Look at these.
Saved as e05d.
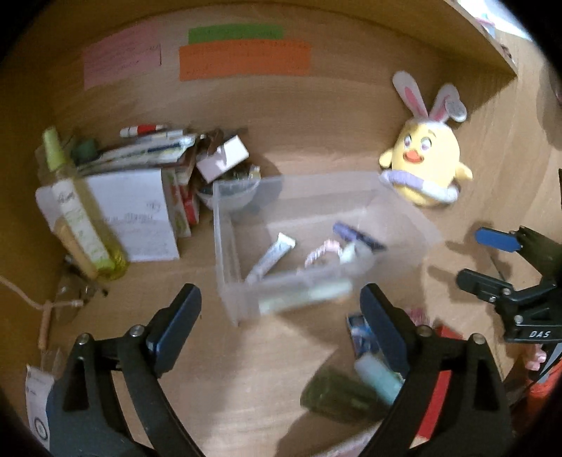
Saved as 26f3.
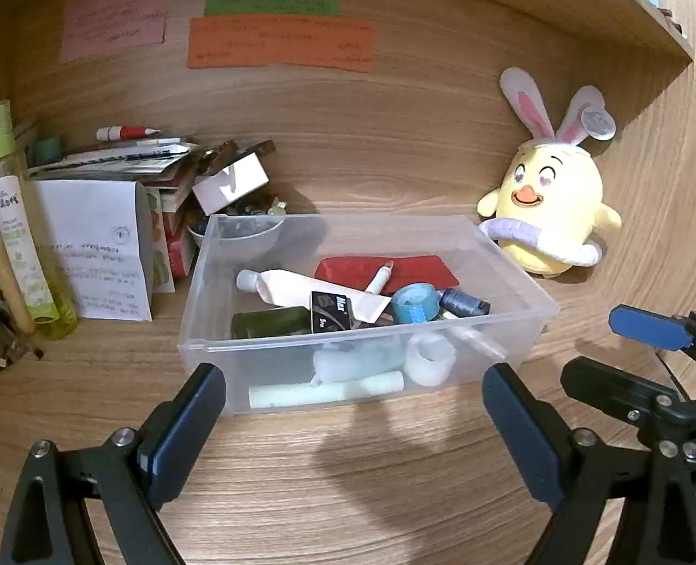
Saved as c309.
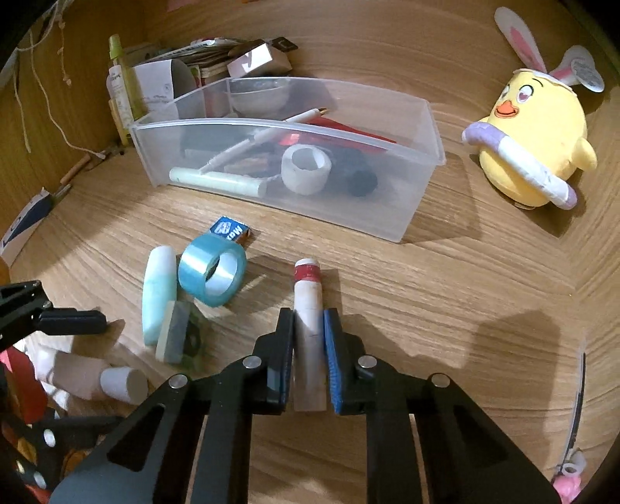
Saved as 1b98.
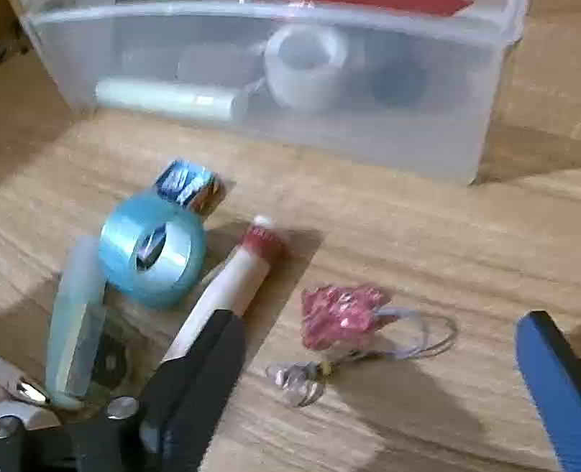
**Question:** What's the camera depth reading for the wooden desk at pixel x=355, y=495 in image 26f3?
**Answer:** 17.1 cm

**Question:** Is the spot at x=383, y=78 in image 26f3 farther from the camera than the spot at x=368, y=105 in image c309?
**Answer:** yes

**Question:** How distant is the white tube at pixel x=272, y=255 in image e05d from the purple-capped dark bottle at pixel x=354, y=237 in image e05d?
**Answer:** 11.5 cm

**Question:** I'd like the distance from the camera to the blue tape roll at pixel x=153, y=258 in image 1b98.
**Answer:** 16.5 cm

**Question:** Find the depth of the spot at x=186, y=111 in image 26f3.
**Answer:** 31.1 cm

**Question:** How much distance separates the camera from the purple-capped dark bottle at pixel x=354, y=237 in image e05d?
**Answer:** 28.4 cm

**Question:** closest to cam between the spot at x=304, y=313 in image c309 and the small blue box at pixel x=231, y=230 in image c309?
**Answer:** the spot at x=304, y=313 in image c309

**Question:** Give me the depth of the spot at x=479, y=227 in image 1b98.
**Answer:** 15.6 cm

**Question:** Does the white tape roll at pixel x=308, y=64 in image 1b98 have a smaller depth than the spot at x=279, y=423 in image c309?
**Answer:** no

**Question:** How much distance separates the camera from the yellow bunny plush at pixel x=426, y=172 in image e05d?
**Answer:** 31.8 cm

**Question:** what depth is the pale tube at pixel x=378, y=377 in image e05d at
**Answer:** 15.4 cm

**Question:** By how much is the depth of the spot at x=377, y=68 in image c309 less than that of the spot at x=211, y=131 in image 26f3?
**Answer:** 7.4 cm

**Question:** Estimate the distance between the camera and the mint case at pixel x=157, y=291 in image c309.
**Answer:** 12.5 cm

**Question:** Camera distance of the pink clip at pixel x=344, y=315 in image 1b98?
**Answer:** 14.8 cm

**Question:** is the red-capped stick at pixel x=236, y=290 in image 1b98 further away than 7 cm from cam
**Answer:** yes

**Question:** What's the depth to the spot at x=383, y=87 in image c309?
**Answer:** 28.0 cm

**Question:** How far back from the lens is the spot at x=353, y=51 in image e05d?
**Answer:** 27.5 cm

